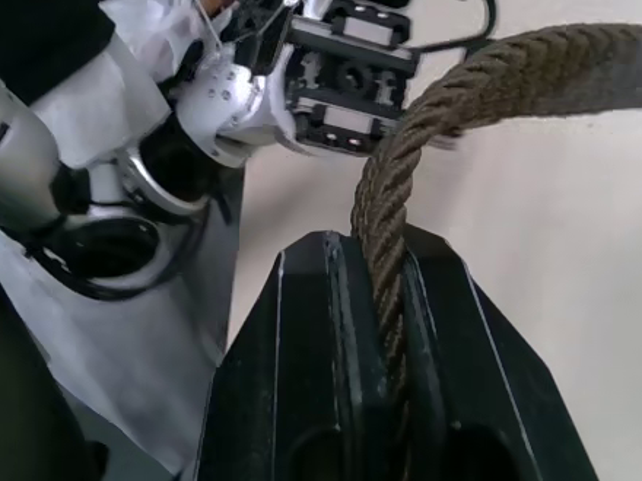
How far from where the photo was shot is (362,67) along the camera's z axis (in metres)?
0.231

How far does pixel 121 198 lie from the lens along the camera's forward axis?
36.2 centimetres

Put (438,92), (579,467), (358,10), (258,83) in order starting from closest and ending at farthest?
(579,467) < (438,92) < (358,10) < (258,83)

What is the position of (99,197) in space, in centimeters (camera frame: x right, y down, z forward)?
(-13.8, -2.7, 35.8)

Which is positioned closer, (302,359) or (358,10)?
(302,359)

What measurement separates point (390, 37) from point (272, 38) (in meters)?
0.055

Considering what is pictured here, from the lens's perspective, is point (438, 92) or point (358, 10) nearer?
point (438, 92)

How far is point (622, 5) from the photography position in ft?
1.423

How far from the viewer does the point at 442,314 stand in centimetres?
6.5

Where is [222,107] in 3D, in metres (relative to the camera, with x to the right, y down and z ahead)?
(-0.060, -0.082, 0.345)

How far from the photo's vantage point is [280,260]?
7.7cm

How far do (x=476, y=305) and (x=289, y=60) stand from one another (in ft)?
0.623

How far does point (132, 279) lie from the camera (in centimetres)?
38.3

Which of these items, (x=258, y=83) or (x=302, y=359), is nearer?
(x=302, y=359)

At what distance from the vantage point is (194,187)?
37.9cm

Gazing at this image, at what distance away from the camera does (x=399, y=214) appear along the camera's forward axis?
76mm

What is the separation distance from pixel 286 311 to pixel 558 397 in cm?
3.2

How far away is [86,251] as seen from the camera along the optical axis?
363mm

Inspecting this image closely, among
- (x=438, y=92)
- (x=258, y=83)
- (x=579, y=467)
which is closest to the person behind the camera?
(x=579, y=467)

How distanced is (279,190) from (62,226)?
205 mm

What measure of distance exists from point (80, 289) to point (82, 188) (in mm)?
69

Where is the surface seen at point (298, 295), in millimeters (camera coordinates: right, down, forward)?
(-3, 6, 68)

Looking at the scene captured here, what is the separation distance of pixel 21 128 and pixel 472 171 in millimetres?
275
